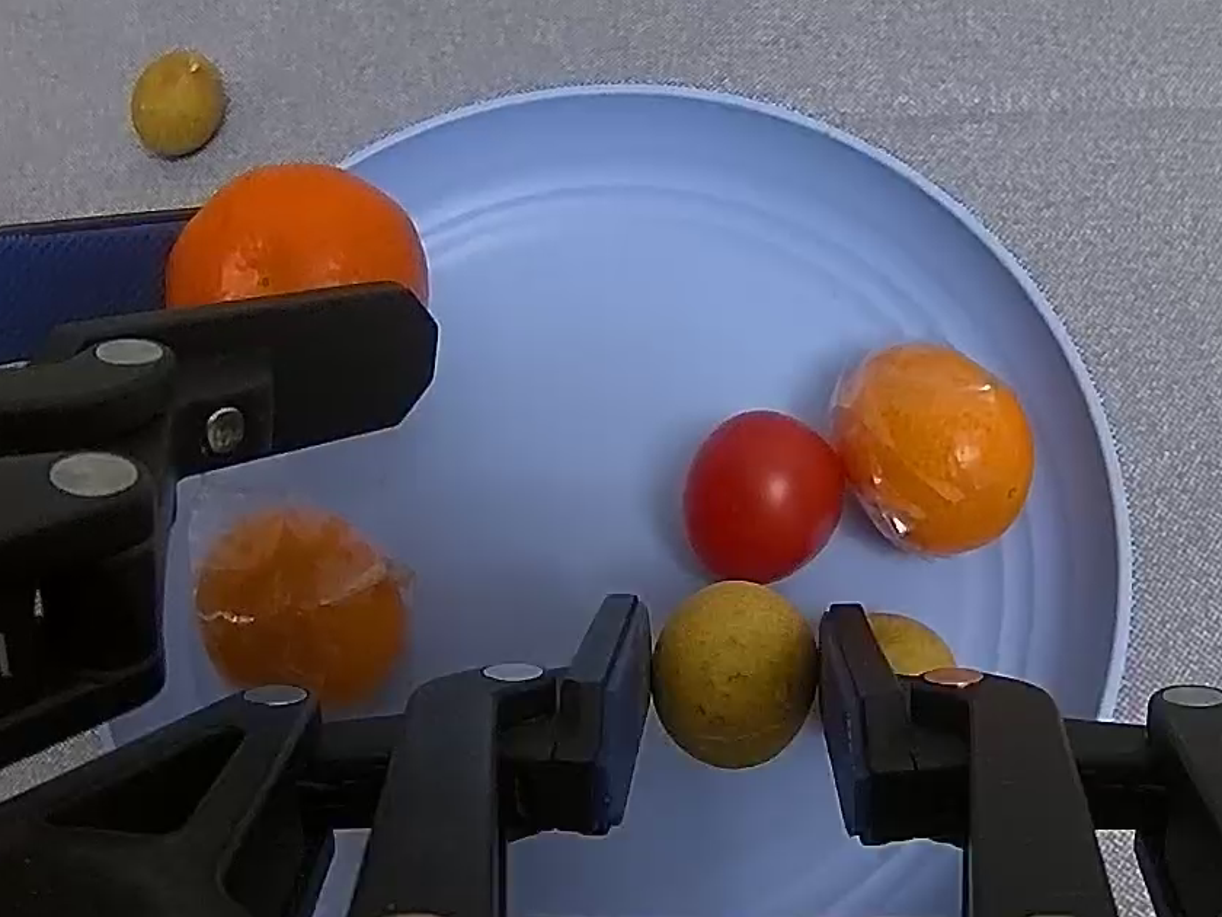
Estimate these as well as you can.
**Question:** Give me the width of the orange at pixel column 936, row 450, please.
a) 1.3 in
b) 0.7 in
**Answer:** a) 1.3 in

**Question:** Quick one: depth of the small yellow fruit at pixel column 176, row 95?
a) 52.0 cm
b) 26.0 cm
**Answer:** b) 26.0 cm

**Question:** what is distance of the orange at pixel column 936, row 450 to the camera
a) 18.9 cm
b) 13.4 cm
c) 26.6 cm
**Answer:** a) 18.9 cm

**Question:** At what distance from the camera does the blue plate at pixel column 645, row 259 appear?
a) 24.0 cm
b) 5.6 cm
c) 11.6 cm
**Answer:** a) 24.0 cm

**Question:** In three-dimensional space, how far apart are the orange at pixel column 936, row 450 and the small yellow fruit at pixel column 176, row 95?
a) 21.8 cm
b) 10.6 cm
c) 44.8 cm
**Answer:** a) 21.8 cm

